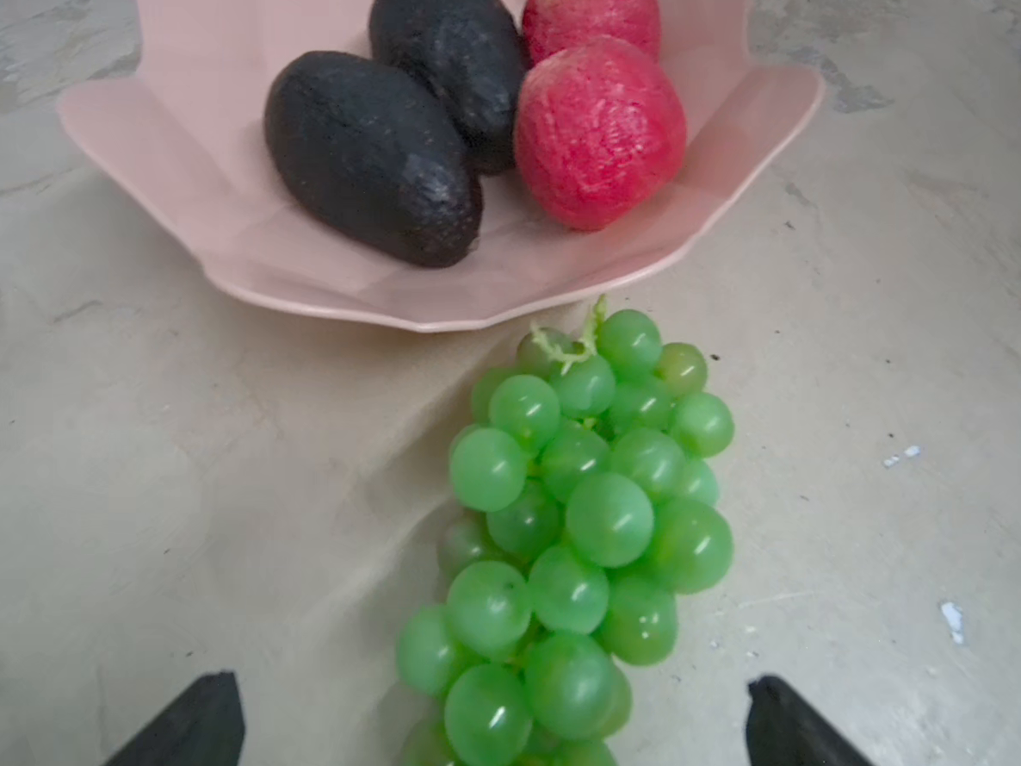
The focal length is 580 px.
[request] Estimate the physical length of the dark oval avocado at column 369, row 152 from the picture. Roughly is fine. Write numbers in words.
[reply] eight centimetres
[request] Can you tell me which is farther away, the wide shiny pink bowl at column 238, row 9 or the dark oval avocado at column 369, row 152?
[reply] the wide shiny pink bowl
[request] i need the depth for the small red apple at column 599, row 109
Roughly is fine. Write numbers in words.
[reply] eighteen centimetres
